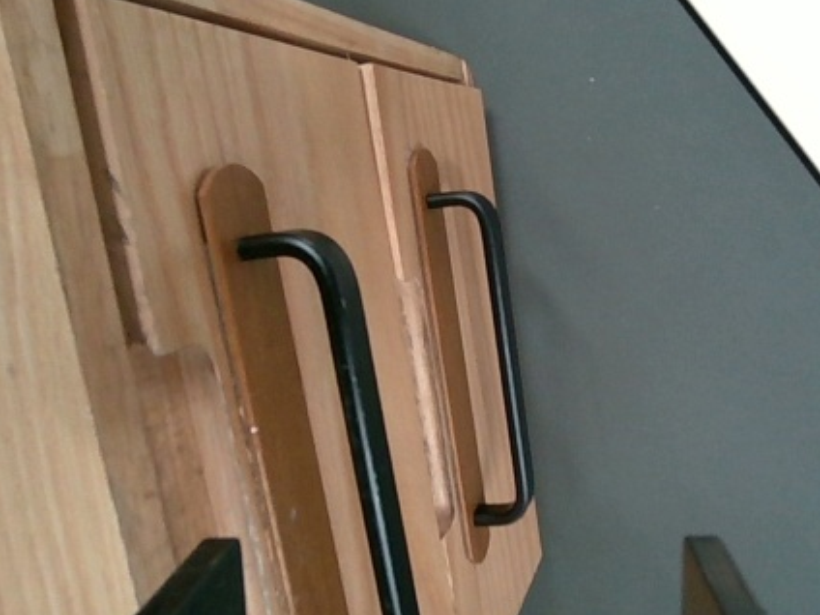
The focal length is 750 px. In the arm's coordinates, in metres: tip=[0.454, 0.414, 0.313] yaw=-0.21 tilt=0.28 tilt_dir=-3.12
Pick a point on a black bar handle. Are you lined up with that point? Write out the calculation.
Black bar handle: at (490, 515)
Where the gripper would land: (633, 279)
Error right in the image ≈ -0.055 m
Error up in the image ≈ -0.100 m
Image right, in the arm's axes = (cos(yaw), sin(yaw)) = (cos(-0.21), sin(-0.21)) = (0.978, -0.208)
Image up, in the arm's axes = (-sin(yaw), cos(yaw)) = (0.208, 0.978)
Move = error right × image right + error up × image up = -0.055 × (0.978, -0.208) + (-0.100) × (0.208, 0.978) = (-0.075, -0.086) m
Target = tip + move = (0.454, 0.414) + (-0.075, -0.086) = (0.379, 0.328) m
Distance to move = √((-0.075)² + (-0.086)²) = 0.114 m
Lined up (within 0.02 m)? 0.114 ≥ 0.02, so no
